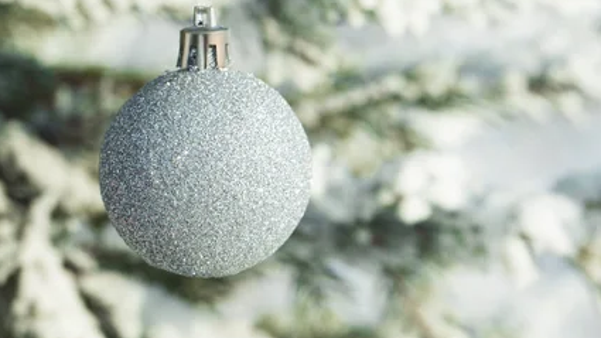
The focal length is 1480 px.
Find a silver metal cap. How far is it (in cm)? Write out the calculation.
Pixel: (204, 43)
Edge pixels: (202, 68), (205, 6)
Size in the image = √((205 - 202)² + (68 - 6)²) = 62 px
Real size ≈ 1.8 cm
Depth = focal length · real size / size in the image = 1480 · 1.8 / 62 = 43.0 cm
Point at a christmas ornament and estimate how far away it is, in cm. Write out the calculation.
Pixel: (204, 163)
Edge pixels: (204, 276), (207, 7)
Size in the image = √((207 - 204)² + (276 - 7)²) = 269 px
Real size ≈ 7.4 cm
Depth = focal length · real size / size in the image = 1480 · 7.4 / 269 = 40.7 cm
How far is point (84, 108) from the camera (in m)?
0.61
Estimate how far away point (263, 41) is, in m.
0.58
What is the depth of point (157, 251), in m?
0.42
